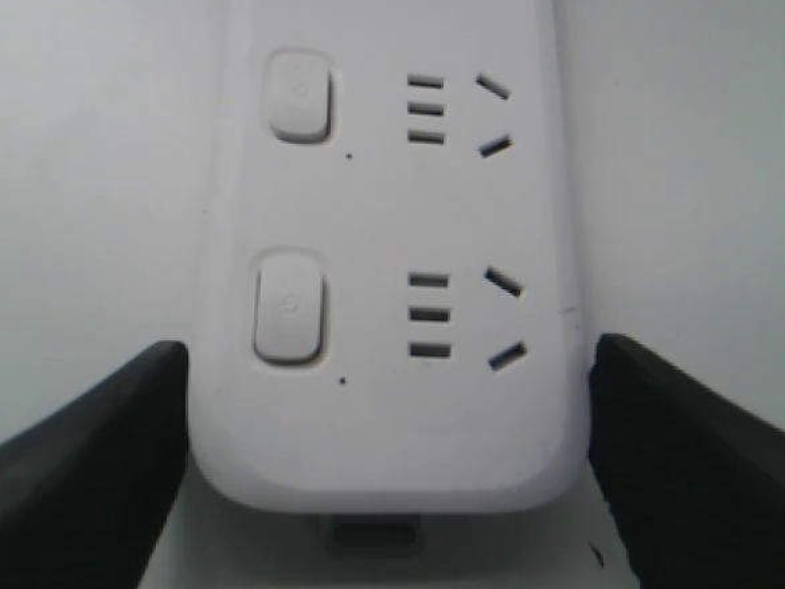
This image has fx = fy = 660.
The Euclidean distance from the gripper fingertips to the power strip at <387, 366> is eleven millimetres.
